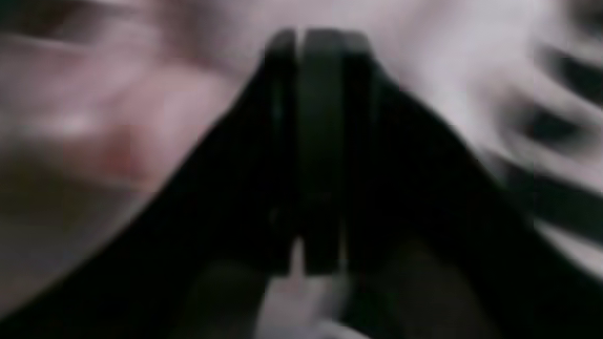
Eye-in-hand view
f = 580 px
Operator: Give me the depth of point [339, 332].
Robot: 18.3cm
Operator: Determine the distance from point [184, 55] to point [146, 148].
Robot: 3.4cm
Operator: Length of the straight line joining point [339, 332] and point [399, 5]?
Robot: 10.4cm
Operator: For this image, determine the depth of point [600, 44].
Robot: 17.9cm
